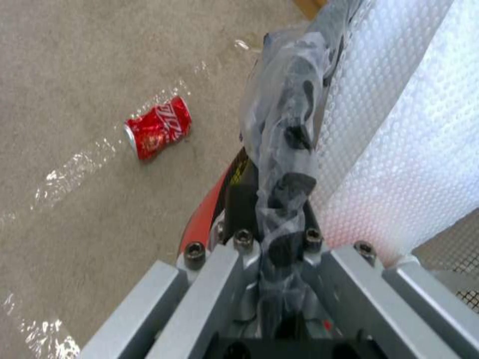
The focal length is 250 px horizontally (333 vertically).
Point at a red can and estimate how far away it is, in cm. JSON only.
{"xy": [157, 127], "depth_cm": 48.0}
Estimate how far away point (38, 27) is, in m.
0.509
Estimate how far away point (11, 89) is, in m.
0.458
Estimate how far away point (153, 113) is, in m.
0.484
